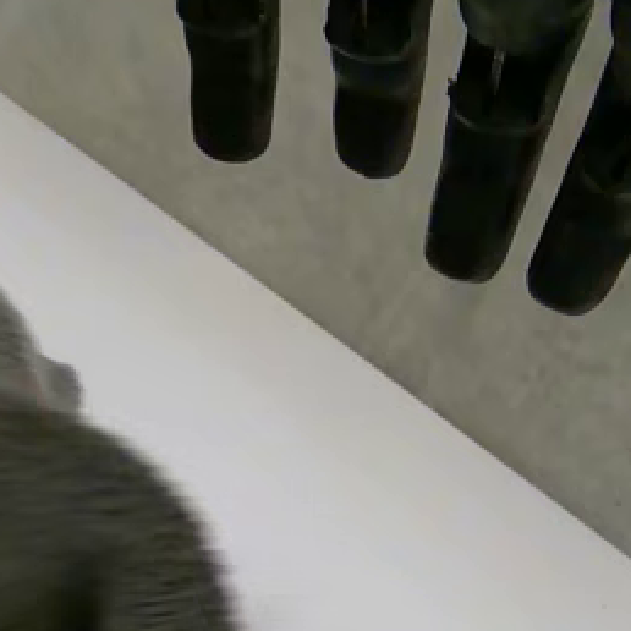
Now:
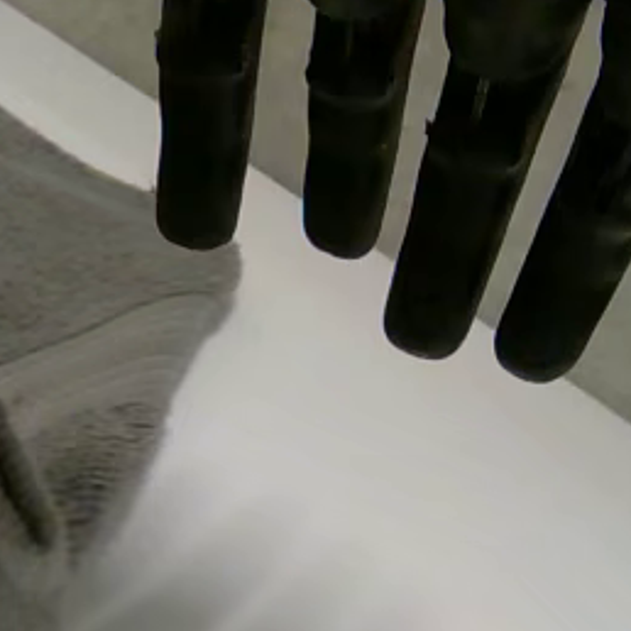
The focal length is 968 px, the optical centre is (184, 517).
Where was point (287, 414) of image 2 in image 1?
out of view
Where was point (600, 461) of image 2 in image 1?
out of view
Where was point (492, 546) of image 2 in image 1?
out of view
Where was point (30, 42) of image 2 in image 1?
[241, 296]
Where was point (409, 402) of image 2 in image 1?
out of view
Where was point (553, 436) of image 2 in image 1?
out of view
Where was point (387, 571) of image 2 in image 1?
out of view
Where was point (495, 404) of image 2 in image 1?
out of view
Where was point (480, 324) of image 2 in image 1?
out of view
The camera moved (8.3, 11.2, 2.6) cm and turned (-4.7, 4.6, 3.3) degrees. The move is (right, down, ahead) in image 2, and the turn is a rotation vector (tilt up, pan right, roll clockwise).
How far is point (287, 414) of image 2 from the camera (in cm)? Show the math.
Same point in image 1: out of view, so can't triangulate
Depth by eye ≈ 45.1 cm
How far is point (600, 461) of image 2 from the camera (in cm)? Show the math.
Same point in image 1: out of view, so can't triangulate
Depth by eye ≈ 55.2 cm
